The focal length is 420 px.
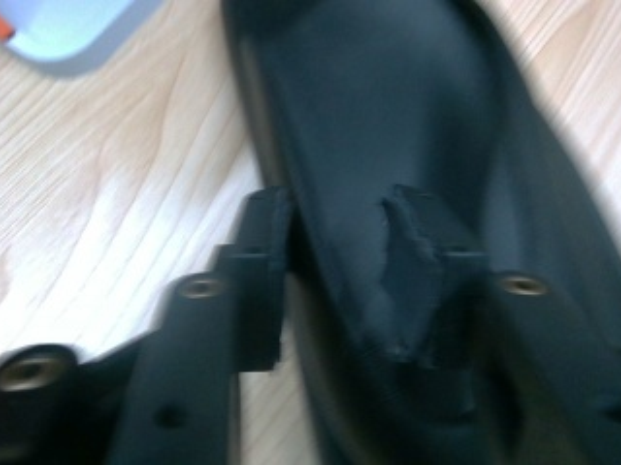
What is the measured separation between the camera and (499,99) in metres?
0.173

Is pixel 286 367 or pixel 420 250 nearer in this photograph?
pixel 420 250

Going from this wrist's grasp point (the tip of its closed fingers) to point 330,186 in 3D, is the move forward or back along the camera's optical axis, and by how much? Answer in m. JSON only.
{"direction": "forward", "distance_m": 0.053}

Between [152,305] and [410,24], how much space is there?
0.523 ft

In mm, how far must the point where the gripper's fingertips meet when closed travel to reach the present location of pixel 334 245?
36

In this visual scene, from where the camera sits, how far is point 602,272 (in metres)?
0.148

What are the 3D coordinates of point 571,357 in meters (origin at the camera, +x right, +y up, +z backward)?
(0.036, -0.017, -0.057)

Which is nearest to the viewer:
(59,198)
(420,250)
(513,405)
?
(513,405)

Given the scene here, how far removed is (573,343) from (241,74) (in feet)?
0.535

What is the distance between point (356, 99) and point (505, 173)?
0.218ft

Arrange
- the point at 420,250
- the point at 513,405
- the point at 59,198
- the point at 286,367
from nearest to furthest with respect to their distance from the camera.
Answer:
the point at 513,405 < the point at 420,250 < the point at 286,367 < the point at 59,198

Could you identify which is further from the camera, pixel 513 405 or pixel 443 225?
pixel 443 225

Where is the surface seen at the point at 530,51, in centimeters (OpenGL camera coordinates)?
(9.8, 8.1, -18.6)

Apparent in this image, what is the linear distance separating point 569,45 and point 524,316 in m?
0.175

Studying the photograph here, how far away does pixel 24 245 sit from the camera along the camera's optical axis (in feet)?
0.533

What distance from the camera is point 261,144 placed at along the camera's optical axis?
16.9 cm

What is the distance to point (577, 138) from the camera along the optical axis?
0.565ft

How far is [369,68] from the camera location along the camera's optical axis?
17.9 centimetres

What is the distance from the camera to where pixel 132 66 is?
187 millimetres

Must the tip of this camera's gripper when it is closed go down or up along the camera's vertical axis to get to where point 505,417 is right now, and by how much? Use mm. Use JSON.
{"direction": "down", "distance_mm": 33}

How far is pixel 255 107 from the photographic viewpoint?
0.174 metres

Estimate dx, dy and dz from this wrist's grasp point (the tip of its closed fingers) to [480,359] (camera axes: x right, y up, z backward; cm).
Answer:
(2.5, -2.7, 3.3)

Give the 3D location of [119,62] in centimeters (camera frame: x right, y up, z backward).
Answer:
(-8.5, 7.6, -18.7)

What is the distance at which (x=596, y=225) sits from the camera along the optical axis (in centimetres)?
15.9

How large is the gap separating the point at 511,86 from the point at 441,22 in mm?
42

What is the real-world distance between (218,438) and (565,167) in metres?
0.170
